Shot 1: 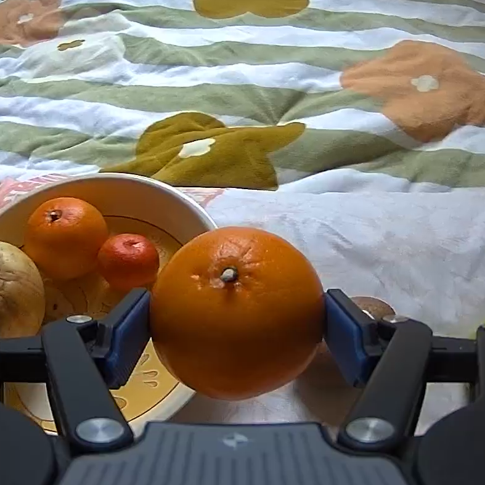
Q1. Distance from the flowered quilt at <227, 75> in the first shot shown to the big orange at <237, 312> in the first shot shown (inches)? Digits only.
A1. 27.9

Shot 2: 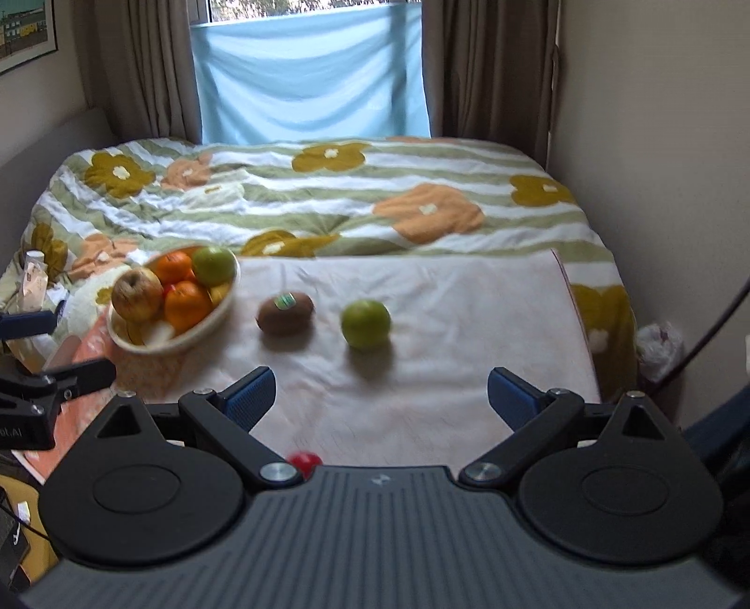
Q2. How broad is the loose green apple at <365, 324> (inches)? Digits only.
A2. 2.0

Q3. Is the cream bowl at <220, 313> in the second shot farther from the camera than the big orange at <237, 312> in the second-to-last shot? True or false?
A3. true

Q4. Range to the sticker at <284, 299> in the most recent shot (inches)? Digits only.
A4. 14.5

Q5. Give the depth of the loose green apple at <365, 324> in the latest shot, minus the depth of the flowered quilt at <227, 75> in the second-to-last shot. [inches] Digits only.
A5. -17.6

